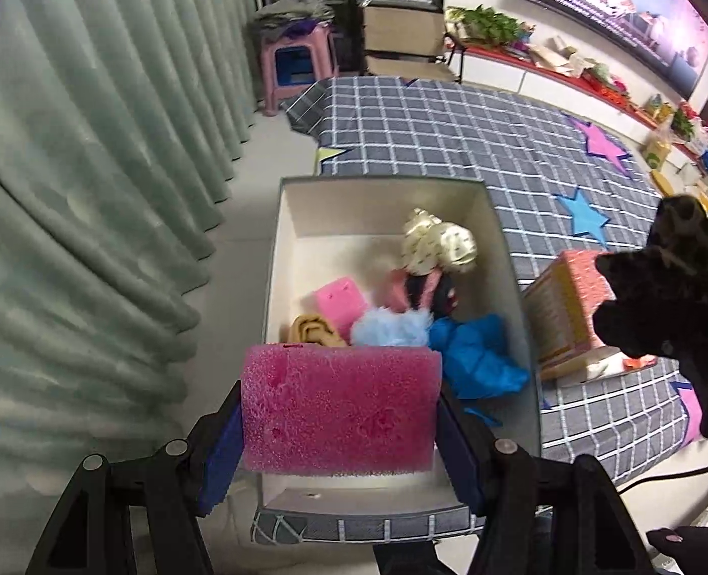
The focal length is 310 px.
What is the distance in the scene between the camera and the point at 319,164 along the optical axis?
1.373ft

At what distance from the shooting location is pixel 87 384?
0.45 metres

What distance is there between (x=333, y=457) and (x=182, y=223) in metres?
0.90

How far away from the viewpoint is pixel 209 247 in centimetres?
96.4

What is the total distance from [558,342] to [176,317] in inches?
34.54

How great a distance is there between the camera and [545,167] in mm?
441

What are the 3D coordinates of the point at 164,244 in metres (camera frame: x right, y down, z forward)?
(-0.495, -0.121, 0.697)

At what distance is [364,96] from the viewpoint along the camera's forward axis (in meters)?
0.50

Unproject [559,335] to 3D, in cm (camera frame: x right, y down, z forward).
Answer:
(15.7, 3.3, 19.5)

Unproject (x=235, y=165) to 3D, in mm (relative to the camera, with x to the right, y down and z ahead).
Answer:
(-505, -534, 1193)

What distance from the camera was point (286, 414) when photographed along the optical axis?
0.09 m

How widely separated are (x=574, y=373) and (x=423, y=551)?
43.5 cm

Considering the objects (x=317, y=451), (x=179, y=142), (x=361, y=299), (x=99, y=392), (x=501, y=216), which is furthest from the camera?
(x=179, y=142)

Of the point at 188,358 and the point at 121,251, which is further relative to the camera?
the point at 188,358

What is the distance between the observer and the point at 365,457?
3.67 inches

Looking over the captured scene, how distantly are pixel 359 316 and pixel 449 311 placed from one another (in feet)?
0.28

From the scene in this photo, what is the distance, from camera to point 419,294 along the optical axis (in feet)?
0.93

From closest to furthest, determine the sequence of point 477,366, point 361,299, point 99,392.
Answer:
point 477,366, point 361,299, point 99,392

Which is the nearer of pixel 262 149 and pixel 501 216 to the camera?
pixel 501 216

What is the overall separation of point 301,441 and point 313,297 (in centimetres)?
22.0

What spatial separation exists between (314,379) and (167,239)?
796mm

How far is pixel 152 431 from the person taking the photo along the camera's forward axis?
61.1cm

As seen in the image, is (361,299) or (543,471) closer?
(543,471)
